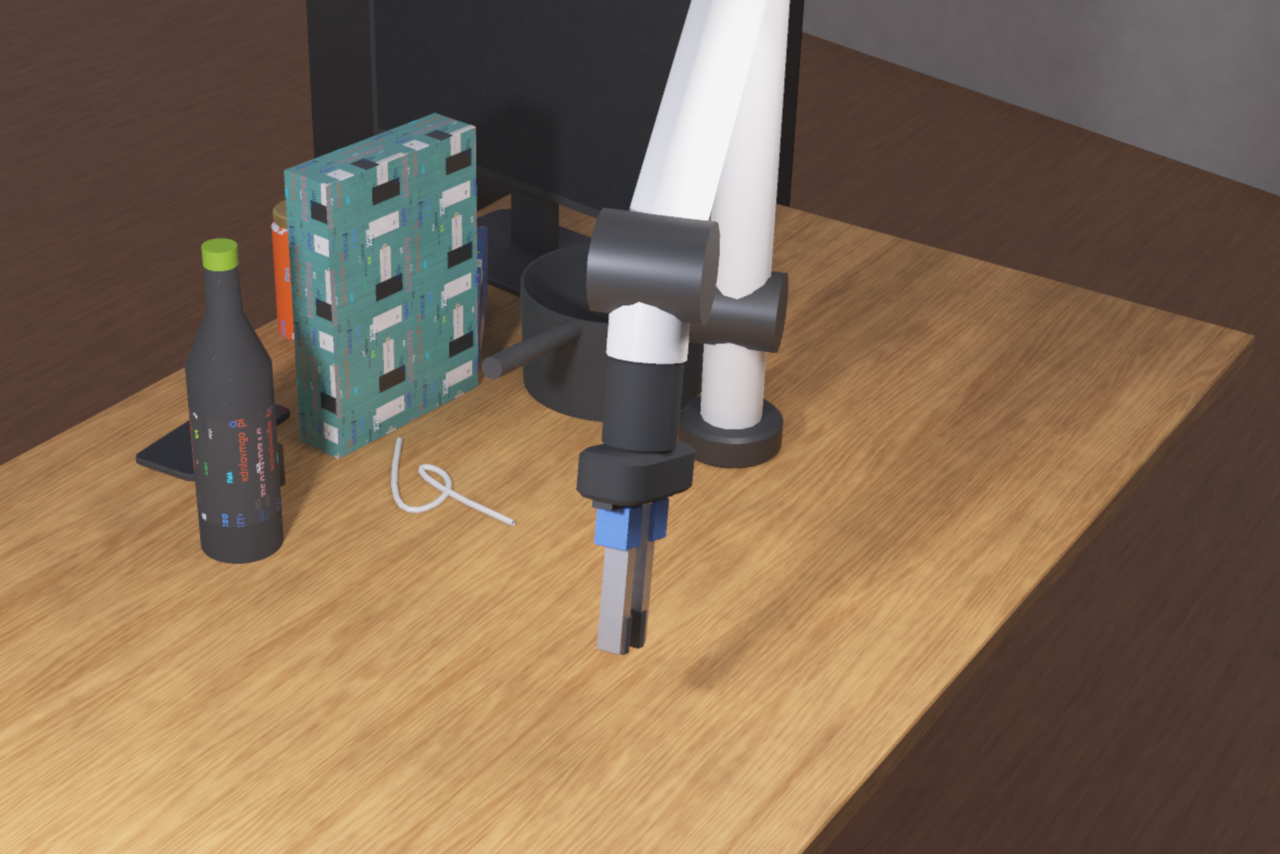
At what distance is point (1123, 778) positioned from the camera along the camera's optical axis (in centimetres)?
291.6

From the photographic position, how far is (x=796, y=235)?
2548 millimetres

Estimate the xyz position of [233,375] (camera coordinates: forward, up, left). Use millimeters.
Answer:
(1781, 45, 353)

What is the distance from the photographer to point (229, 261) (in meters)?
1.751

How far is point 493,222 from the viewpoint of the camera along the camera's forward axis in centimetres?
253.1

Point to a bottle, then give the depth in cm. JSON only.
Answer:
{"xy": [232, 422], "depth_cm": 179.9}

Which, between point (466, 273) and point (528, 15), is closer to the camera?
point (466, 273)

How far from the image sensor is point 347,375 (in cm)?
200.7

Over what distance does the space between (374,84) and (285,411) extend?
1.924ft

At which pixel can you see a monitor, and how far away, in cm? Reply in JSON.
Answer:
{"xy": [532, 101], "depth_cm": 235.5}

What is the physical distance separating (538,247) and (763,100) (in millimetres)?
627

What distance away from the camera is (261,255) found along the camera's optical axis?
435.5 cm

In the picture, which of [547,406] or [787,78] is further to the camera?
[787,78]

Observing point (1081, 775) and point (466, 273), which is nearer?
point (466, 273)

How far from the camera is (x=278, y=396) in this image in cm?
214.9

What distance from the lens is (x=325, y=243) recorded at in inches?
75.82

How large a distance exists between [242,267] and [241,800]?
9.301 ft

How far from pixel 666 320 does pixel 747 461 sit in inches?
20.18

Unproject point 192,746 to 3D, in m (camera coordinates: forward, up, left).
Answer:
(1.641, -0.256, 0.358)
